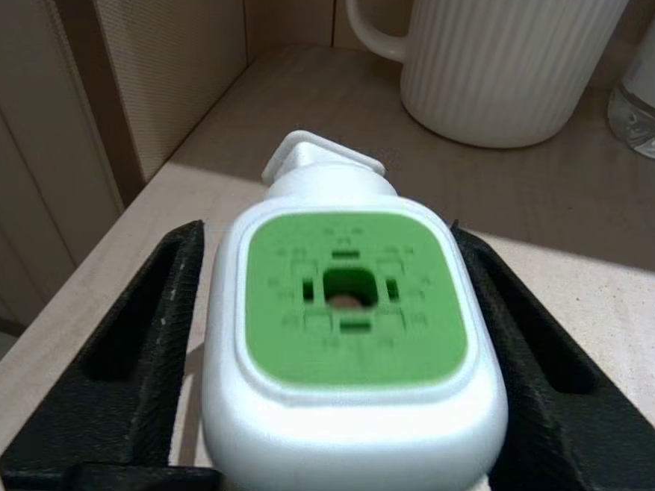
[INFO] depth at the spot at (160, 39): 20.3 centimetres.
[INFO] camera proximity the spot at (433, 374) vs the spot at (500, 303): The spot at (433, 374).
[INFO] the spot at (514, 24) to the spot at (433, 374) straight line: 18.5 centimetres.
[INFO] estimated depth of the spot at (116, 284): 17.6 centimetres.
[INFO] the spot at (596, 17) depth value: 20.7 centimetres.
